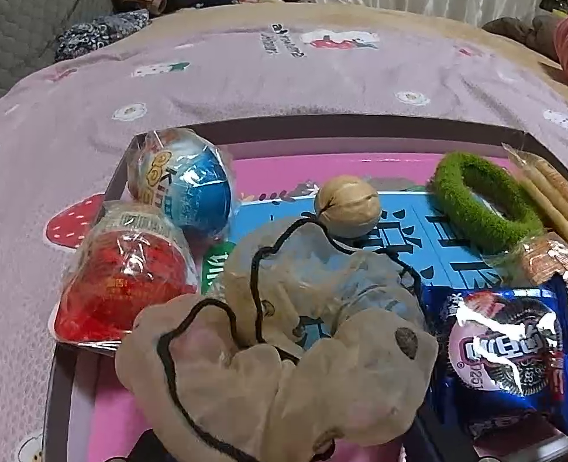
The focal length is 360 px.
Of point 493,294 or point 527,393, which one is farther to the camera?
point 493,294

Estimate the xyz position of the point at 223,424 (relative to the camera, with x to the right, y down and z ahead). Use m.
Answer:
(-0.014, 0.043, 0.072)

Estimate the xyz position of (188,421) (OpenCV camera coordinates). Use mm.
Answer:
(-22, 41, 70)

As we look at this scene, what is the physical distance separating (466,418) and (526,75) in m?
0.68

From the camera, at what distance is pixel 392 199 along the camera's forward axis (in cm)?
22.5

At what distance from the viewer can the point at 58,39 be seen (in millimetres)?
838

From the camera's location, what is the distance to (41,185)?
259 millimetres

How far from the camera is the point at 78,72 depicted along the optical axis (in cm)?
51.8

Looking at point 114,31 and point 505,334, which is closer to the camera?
point 505,334

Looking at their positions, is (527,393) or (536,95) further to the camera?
(536,95)

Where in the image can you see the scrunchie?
(278,369)

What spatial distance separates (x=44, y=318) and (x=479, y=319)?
213 millimetres

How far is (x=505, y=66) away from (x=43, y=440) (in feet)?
2.62

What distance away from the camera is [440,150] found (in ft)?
0.88

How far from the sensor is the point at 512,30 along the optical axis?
123.5 centimetres

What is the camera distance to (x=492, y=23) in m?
1.34

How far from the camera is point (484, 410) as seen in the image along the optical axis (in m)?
0.10

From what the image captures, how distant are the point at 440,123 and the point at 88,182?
27.7 centimetres
